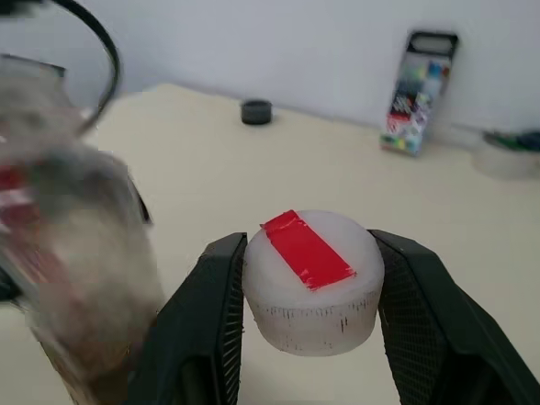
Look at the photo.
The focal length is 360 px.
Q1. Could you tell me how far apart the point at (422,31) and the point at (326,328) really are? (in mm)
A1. 627 mm

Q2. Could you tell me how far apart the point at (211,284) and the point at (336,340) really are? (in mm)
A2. 32 mm

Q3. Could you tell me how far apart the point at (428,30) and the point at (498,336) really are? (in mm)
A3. 628 mm

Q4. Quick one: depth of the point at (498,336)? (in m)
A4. 0.061 m

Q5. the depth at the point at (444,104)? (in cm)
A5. 59.9 cm

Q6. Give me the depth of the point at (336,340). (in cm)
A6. 8.0 cm

